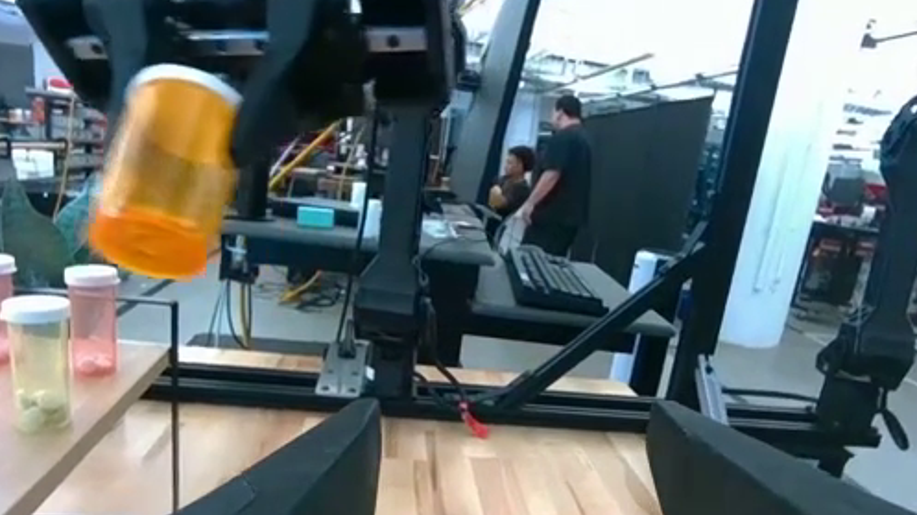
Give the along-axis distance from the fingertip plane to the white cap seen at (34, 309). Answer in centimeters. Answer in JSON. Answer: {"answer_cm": 16.1}
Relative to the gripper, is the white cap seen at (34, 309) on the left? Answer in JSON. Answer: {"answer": true}
